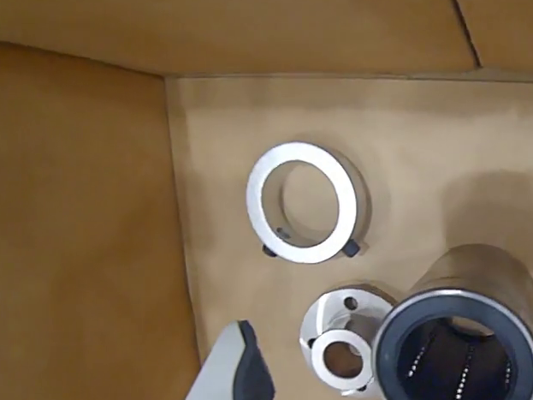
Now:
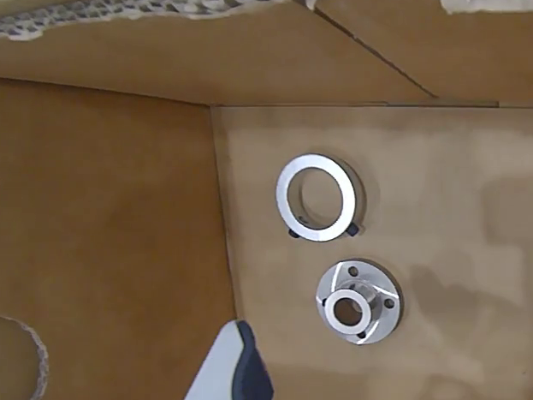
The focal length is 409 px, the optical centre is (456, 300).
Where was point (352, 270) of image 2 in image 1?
[349, 301]
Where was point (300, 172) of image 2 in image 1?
[281, 167]
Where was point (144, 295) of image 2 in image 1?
[51, 338]
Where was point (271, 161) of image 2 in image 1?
[243, 152]
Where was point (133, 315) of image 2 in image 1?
[34, 369]
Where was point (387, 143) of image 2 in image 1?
[404, 131]
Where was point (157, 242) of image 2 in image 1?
[74, 263]
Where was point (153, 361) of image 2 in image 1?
out of view
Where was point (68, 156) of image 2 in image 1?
out of view
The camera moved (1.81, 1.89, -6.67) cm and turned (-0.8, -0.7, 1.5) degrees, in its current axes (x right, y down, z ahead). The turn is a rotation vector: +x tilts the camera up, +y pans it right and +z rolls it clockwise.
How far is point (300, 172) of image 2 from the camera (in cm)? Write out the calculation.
Match in image 1: (281, 167)
Lens distortion: small
Corrected for the turn = (281, 167) rotated by (0.8, 0.7, -1.5) degrees = (283, 166)
Shift in x = 283 − 300 = -17 px
Pixels from centre = 283 − 456 = -173 px
Depth = (focal length × move right − pixels from centre × move ahead) / shift = (409 × 1.81 − (-173) × (-6.67)) / (-17) = (740.29 − 1153.91) / (-17) = -413.62 / (-17) = 24.3 cm
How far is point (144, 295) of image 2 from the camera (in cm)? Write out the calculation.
Match in image 1: (51, 338)
Lens distortion: too large to triangulate
Depth ≈ 21.3 cm
